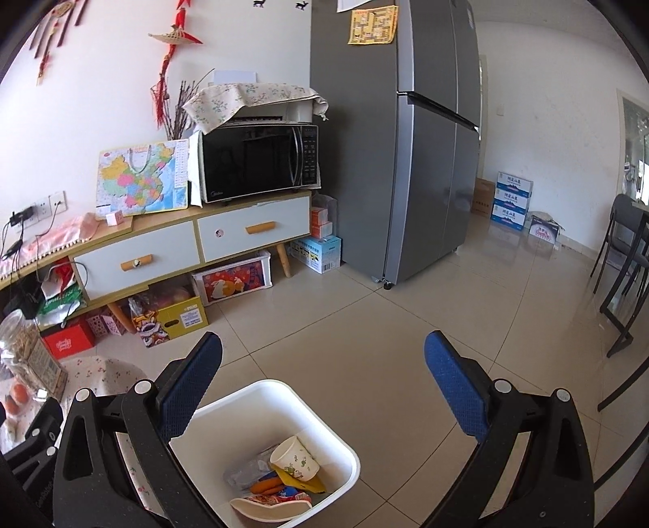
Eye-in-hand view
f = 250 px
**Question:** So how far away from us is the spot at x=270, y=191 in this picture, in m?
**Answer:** 0.947 m

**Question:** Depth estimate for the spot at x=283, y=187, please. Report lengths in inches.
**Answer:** 35.5 in

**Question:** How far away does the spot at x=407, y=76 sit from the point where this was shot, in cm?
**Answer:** 67.2 cm

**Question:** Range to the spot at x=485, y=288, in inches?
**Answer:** 42.3 in

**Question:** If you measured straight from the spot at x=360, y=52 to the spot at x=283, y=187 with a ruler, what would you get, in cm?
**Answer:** 69.0 cm

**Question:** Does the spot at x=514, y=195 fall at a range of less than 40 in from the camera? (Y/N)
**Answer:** N

